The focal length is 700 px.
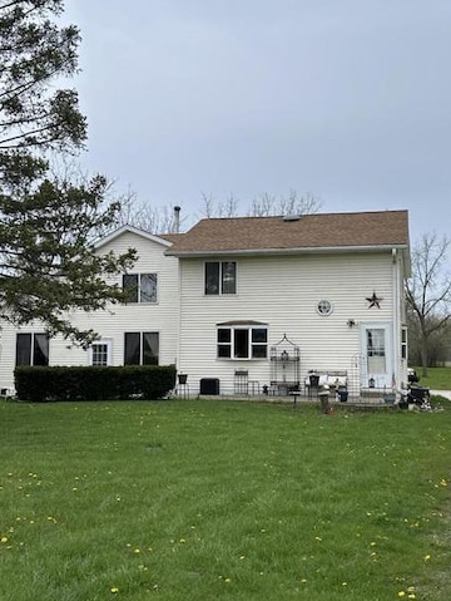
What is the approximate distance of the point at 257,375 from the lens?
2399 cm

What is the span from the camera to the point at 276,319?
78.6ft

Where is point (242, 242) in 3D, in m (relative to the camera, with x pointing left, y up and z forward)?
(-0.60, 2.02, 24.59)

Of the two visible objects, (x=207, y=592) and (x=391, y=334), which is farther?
(x=391, y=334)

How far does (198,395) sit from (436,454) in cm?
1262

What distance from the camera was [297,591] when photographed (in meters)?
5.22

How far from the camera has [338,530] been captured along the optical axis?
6933 mm

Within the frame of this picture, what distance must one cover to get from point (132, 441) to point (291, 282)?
465 inches

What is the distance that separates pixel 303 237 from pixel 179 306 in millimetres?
5019

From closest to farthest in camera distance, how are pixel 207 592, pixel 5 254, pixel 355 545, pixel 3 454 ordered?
pixel 207 592 → pixel 355 545 → pixel 3 454 → pixel 5 254

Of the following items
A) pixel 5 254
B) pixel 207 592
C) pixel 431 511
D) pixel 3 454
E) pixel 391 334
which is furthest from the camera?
pixel 391 334

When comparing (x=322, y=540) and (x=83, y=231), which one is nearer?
(x=322, y=540)

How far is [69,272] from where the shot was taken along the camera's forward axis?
16164 mm

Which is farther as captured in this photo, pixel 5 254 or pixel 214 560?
pixel 5 254

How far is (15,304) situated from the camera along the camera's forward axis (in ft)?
53.3

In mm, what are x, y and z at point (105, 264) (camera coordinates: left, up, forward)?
(2827, 865, 16721)

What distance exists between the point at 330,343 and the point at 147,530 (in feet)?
55.9

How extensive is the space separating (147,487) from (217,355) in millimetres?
15577

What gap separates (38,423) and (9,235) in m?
4.48

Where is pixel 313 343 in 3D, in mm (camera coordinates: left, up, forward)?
(-2951, -1414, 23520)

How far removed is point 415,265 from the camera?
55.7 meters

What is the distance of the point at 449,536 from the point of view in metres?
7.08

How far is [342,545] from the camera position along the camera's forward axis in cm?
643
